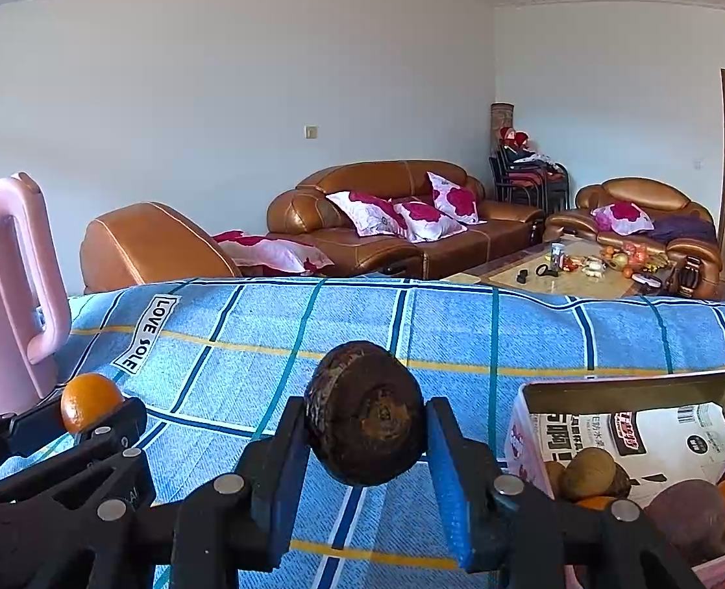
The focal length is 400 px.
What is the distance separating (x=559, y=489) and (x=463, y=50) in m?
4.31

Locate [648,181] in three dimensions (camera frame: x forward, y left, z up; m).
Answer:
(2.864, -2.613, 1.058)

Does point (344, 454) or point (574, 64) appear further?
point (574, 64)

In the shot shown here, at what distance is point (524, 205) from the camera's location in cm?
346.8

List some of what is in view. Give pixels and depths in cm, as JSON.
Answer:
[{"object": "pink box", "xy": [678, 442], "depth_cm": 19.9}, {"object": "kiwi", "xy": [587, 471], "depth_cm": 15.6}, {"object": "orange", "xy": [91, 410], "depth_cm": 14.5}, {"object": "dark brown round fruit", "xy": [365, 421], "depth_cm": 10.5}]

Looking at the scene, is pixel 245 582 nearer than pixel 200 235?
Yes

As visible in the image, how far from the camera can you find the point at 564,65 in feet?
10.88

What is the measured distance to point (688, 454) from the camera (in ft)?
0.62

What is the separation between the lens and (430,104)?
330.1cm

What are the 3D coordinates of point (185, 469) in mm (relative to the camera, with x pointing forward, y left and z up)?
(222, 115, -112)

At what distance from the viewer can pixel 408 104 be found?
10.236ft

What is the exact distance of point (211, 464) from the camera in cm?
22.8

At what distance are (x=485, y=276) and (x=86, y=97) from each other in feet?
7.23

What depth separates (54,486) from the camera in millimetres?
79

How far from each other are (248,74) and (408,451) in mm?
2619

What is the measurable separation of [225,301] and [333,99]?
2681 millimetres

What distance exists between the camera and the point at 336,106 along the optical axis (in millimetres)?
2676

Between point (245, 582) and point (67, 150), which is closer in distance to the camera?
point (245, 582)
